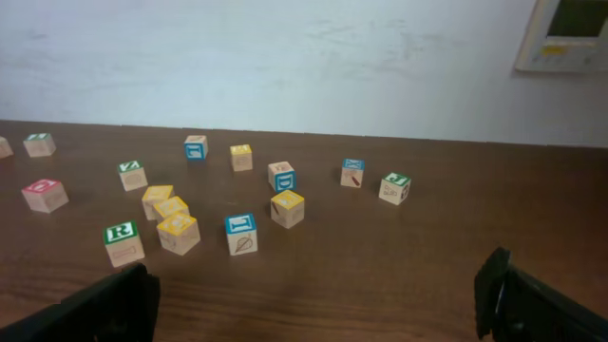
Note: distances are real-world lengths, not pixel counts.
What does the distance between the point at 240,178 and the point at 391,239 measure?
23.9cm

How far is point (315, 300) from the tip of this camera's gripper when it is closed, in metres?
0.212

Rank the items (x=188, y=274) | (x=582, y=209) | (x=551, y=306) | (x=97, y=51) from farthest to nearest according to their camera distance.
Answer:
(x=97, y=51), (x=582, y=209), (x=188, y=274), (x=551, y=306)

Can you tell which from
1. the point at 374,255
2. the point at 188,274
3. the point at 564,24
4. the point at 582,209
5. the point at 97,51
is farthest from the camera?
the point at 97,51

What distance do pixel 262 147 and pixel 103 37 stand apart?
1.179 feet

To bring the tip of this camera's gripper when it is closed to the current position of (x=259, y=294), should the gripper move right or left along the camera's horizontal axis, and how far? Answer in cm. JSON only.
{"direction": "left", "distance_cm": 3.9}

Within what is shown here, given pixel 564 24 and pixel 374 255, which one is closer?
pixel 374 255

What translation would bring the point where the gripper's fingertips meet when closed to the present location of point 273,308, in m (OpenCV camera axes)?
(-0.025, 0.091, 0.184)

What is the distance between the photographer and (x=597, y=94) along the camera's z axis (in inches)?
21.76

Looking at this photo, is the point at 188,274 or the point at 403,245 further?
the point at 403,245

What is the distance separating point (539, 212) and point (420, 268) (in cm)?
22.4

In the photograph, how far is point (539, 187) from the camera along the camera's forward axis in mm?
469

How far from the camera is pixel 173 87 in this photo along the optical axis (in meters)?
0.605

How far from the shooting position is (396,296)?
292 millimetres

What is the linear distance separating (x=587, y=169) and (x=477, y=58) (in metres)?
0.267

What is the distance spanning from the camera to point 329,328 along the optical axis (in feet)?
0.862

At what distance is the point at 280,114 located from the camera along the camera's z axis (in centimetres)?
61.7

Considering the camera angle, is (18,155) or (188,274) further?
(18,155)

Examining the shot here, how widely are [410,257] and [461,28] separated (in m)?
0.407

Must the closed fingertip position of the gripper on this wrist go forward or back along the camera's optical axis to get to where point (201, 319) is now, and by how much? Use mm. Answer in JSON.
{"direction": "forward", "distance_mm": 172}

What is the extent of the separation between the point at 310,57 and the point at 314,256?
372 millimetres

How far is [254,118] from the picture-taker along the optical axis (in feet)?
2.055

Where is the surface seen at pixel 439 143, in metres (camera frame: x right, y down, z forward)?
(0.270, -0.051, 0.601)

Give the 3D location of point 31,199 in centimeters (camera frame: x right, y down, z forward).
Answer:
(-34.1, 3.7, 38.6)

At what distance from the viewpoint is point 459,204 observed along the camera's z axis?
427 millimetres

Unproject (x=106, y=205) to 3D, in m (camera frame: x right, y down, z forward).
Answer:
(-0.260, 0.048, 0.409)

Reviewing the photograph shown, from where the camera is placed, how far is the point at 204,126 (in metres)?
0.643
